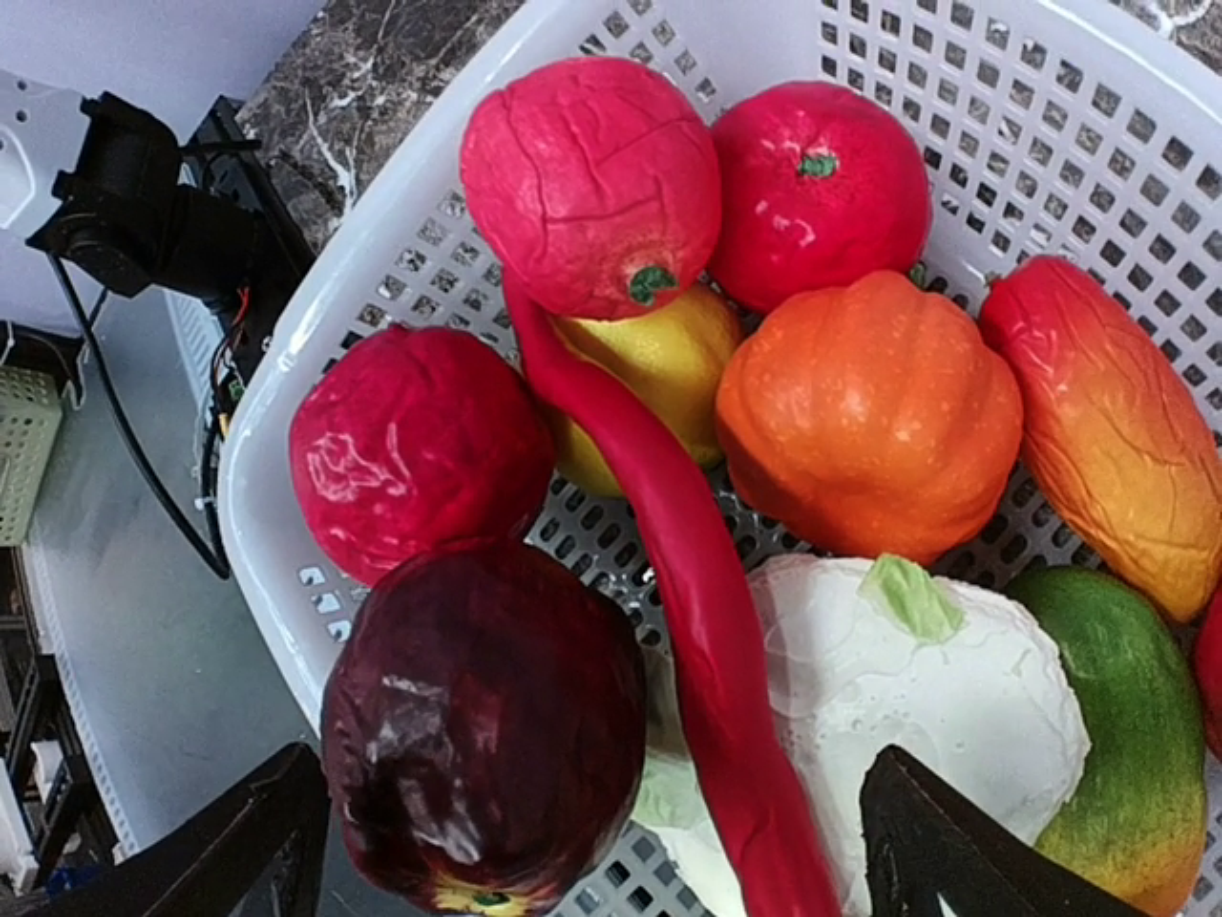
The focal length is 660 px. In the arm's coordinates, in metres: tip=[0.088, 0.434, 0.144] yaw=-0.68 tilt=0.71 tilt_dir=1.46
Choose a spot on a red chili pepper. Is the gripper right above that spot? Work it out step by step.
Red chili pepper: at (753, 791)
Spot straight below the gripper: (655, 745)
Error right in the picture ≈ 0.019 m
Error up in the picture ≈ -0.009 m
Picture right, in the arm's axes = (cos(yaw), sin(yaw)) = (cos(-0.68), sin(-0.68)) = (0.778, -0.629)
Picture up, in the arm's axes = (-sin(yaw), cos(yaw)) = (0.629, 0.778)
Move = error right × picture right + error up × picture up = 0.019 × (0.778, -0.629) + (-0.009) × (0.629, 0.778) = (0.009, -0.019) m
New position = tip + move = (0.088, 0.434) + (0.009, -0.019) = (0.097, 0.415) m
Length of the move = √(0.009² + (-0.019)²) = 0.021 m
Lined up (within 0.02 m)? 0.021 ≥ 0.02, so no
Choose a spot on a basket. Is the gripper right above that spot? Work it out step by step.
Basket: at (1066, 132)
Spot straight below the gripper: (655, 745)
Error right in the picture ≈ 0.103 m
Error up in the picture ≈ 0.135 m
Picture right, in the arm's axes = (cos(yaw), sin(yaw)) = (cos(-0.68), sin(-0.68)) = (0.778, -0.629)
Picture up, in the arm's axes = (-sin(yaw), cos(yaw)) = (0.629, 0.778)
Move = error right × picture right + error up × picture up = 0.103 × (0.778, -0.629) + 0.135 × (0.629, 0.778) = (0.165, 0.040) m
New position = tip + move = (0.088, 0.434) + (0.165, 0.040) = (0.253, 0.474) m
Length of the move = √(0.165² + 0.040²) = 0.170 m
Lined up (within 0.02 m)? 0.170 ≥ 0.02, so no
